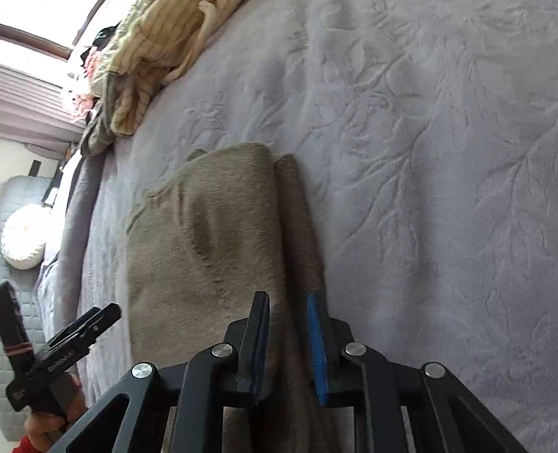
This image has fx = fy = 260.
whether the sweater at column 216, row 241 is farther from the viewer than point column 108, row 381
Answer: no
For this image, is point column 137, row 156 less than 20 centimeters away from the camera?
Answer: no
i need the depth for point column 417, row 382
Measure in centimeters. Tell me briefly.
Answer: Point column 417, row 382 lies at roughly 6.3 centimeters from the camera.
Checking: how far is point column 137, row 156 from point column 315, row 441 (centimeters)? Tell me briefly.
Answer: The real-world distance between point column 137, row 156 and point column 315, row 441 is approximately 42.4 centimeters.
